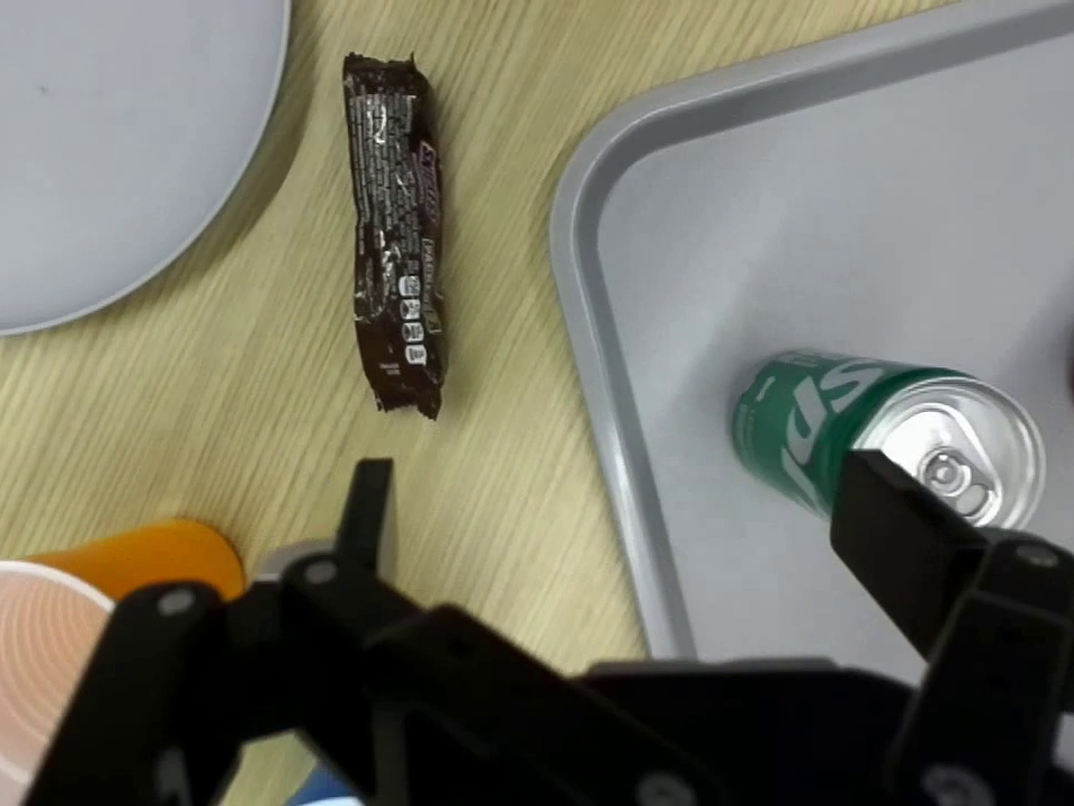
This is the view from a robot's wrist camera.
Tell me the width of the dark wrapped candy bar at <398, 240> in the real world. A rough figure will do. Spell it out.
Thirty-two millimetres.
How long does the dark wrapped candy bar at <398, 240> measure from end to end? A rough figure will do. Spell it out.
One hundred twenty-eight millimetres.
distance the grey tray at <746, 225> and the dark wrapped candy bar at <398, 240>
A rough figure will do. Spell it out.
One hundred forty millimetres.
